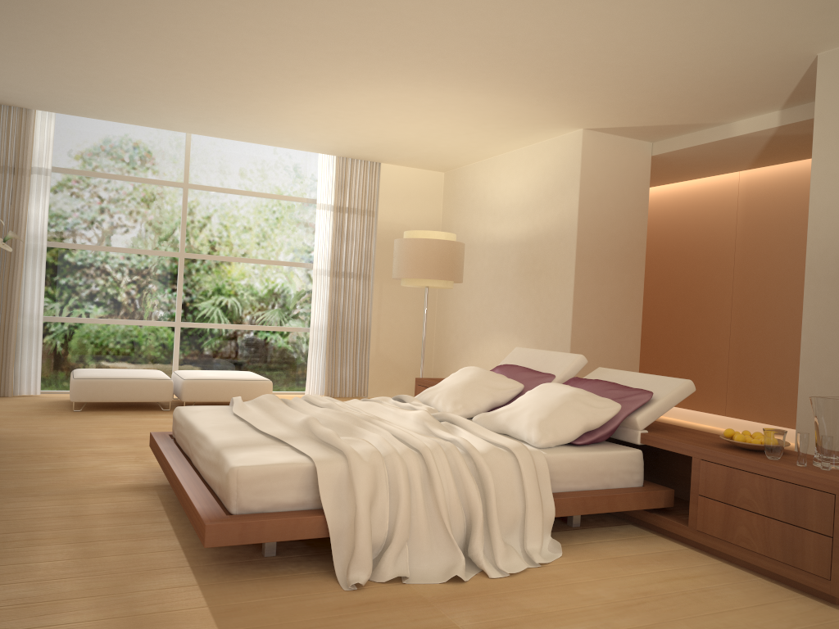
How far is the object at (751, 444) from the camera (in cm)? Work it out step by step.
Edge pixels: (719, 437), (793, 446)
Actual size ≈ 38.9 cm
Size in the image = √((793 - 719)² + (446 - 437)²) = 75 px
Focal length ≈ 730 px
Distance from the camera = focal length × actual size / size in the image = 730 × 38.9 / 75 = 378.6 cm
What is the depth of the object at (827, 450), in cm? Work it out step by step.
Edge pixels: (827, 435), (827, 470)
Actual size ≈ 16.0 cm
Size in the image = 470 - 435 = 35 px
Distance from the camera = focal length × actual size / size in the image = 730 × 16.0 / 35 = 333.7 cm
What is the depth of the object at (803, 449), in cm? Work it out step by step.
Edge pixels: (802, 432), (800, 466)
Actual size ≈ 16.0 cm
Size in the image = √((802 - 800)² + (466 - 432)²) = 34 px
Distance from the camera = focal length × actual size / size in the image = 730 × 16.0 / 34 = 343.5 cm
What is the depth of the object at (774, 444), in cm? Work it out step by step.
Edge pixels: (775, 428), (775, 460)
Actual size ≈ 15.6 cm
Size in the image = 460 - 428 = 32 px
Distance from the camera = focal length × actual size / size in the image = 730 × 15.6 / 32 = 355.9 cm
